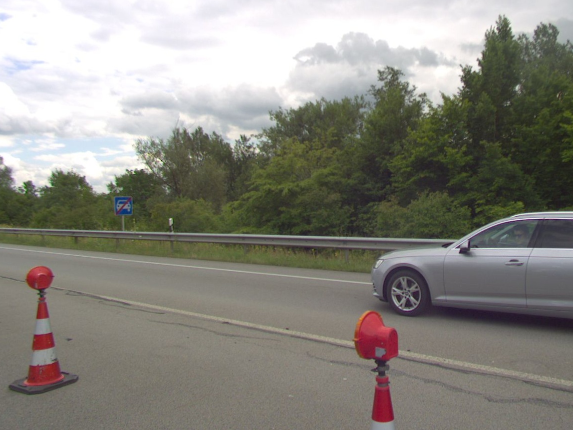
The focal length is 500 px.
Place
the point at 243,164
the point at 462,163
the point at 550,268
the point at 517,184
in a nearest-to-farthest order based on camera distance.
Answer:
the point at 550,268 → the point at 517,184 → the point at 462,163 → the point at 243,164

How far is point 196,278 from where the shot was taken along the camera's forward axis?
11.8 meters

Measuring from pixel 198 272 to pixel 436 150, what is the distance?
28.9ft

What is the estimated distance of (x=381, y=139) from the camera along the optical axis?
2060cm

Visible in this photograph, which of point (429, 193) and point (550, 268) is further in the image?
point (429, 193)

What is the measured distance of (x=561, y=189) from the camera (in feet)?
54.1

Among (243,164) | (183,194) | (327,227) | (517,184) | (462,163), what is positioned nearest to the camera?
(517,184)

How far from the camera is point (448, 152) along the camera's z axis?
17.0m

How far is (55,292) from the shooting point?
10.3 metres

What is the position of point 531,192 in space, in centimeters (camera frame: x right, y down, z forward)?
(811, -73, 1568)

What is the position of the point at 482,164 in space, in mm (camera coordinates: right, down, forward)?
(7485, -1859, 18242)

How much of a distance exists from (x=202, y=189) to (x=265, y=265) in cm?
3739

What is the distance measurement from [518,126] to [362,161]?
6.51 meters

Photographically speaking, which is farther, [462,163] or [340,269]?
[462,163]

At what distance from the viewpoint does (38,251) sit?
22.8m

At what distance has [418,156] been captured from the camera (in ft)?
57.6

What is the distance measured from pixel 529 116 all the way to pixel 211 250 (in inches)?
482

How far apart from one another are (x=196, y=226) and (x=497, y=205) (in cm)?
1461

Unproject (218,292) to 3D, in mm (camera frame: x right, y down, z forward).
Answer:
(-1255, 1420, 9646)

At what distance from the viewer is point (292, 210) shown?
2024cm

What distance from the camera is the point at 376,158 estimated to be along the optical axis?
862 inches

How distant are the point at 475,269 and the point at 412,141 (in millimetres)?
12888

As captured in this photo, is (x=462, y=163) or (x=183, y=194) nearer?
(x=462, y=163)
